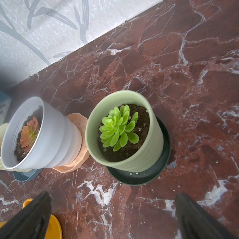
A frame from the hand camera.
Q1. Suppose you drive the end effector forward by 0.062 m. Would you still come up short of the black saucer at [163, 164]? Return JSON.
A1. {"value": true}

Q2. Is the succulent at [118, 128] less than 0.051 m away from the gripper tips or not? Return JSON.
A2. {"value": false}

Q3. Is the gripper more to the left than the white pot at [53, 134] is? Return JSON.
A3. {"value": false}

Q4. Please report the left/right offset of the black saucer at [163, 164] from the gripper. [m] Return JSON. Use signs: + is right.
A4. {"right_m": 0.080}

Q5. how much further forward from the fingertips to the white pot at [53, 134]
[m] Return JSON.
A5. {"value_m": 0.136}

